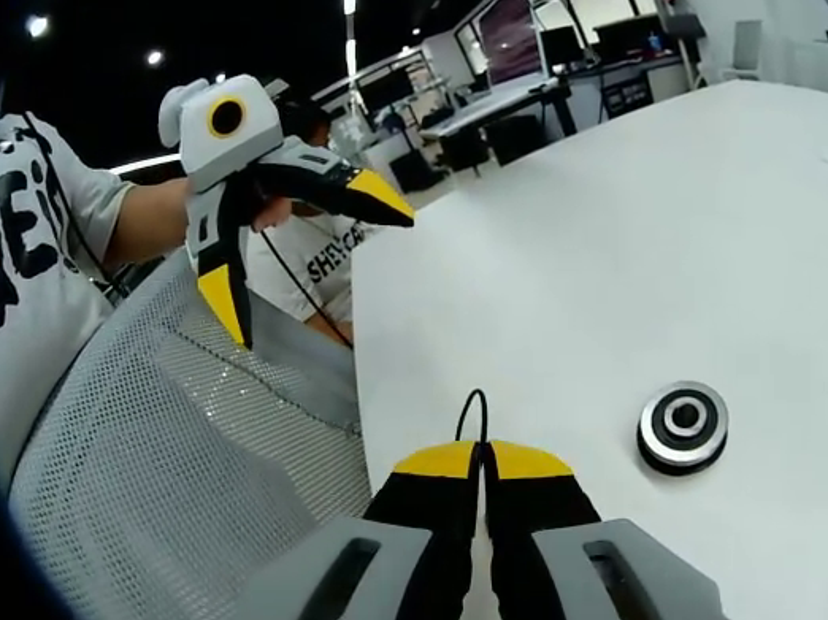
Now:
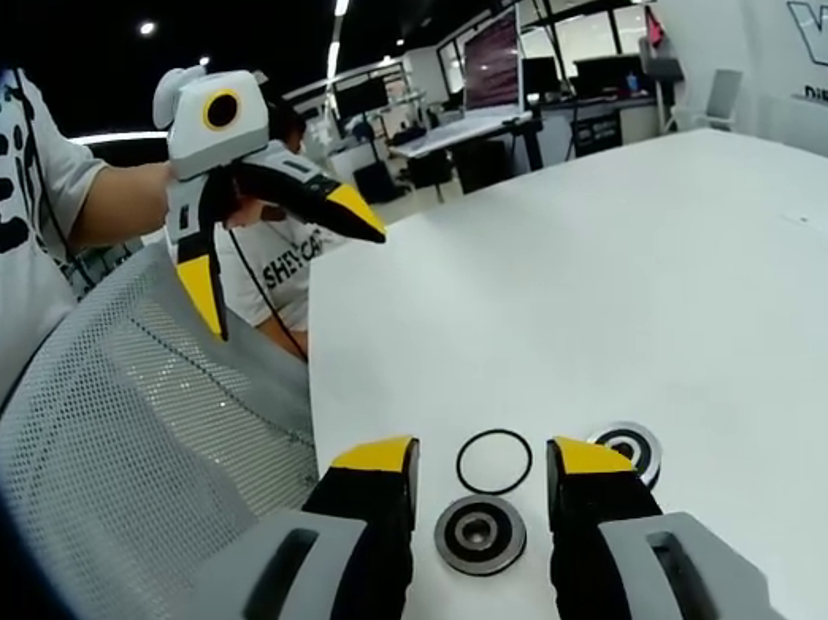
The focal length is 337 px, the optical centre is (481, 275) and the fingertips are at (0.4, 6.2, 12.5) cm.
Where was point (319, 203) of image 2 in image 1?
[342, 193]
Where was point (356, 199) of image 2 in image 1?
[381, 184]
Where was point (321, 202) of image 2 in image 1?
[343, 191]
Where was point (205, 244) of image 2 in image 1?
[227, 253]
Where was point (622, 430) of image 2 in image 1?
[685, 390]
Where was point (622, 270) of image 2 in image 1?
[669, 225]
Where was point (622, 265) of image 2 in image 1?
[668, 220]
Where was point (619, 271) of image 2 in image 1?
[666, 227]
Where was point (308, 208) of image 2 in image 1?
[332, 200]
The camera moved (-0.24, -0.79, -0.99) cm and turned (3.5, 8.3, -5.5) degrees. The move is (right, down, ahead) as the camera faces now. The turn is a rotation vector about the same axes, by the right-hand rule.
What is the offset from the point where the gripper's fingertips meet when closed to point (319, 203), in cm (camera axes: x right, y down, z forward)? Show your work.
Match in image 1: (342, 193)
Lens distortion: too large to triangulate
Depth ≈ 19.5 cm
Right of the camera ≈ -10.4 cm
Down from the camera ≈ -4.6 cm
From the fingertips = (right, down, depth) - fingertips = (-10.4, -4.6, 19.5) - (0.4, 6.2, 12.5) = (-10.8, -10.8, 7.0) cm
Would closing now pinch that exact spot? no
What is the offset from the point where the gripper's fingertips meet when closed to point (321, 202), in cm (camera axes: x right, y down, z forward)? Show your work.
Match in image 1: (343, 191)
Lens distortion: too large to triangulate
Depth ≈ 19.3 cm
Right of the camera ≈ -10.2 cm
Down from the camera ≈ -4.7 cm
From the fingertips = (right, down, depth) - fingertips = (-10.2, -4.7, 19.3) - (0.4, 6.2, 12.5) = (-10.6, -10.9, 6.8) cm
Would closing now pinch that exact spot? no
